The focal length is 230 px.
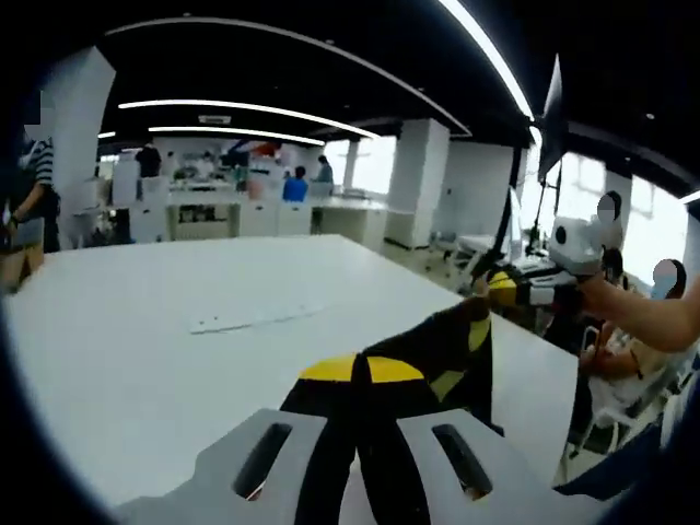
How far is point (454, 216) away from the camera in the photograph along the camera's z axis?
4532 mm

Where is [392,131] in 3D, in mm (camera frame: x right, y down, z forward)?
(789, -3042, 5002)

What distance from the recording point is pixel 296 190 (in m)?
2.514

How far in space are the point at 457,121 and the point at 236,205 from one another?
4007 millimetres

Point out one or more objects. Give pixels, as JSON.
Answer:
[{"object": "garment", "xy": [443, 345]}, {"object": "white table", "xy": [164, 350]}]

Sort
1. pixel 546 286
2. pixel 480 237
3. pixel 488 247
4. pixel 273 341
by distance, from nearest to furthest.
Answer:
pixel 546 286 → pixel 273 341 → pixel 488 247 → pixel 480 237

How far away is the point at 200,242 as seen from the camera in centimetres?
77.5

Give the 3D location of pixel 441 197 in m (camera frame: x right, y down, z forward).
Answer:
(1.793, -1.319, 4.757)

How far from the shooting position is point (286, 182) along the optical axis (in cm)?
244.6

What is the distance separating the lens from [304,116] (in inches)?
174.40

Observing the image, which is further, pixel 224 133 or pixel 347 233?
pixel 224 133

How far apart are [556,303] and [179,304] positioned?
2.175ft

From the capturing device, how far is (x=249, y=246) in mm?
839

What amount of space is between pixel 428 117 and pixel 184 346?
4.819m

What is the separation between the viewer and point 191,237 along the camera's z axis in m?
3.135

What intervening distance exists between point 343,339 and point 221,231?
13.458ft

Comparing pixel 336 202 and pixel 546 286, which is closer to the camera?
pixel 546 286

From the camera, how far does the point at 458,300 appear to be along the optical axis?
68.1cm
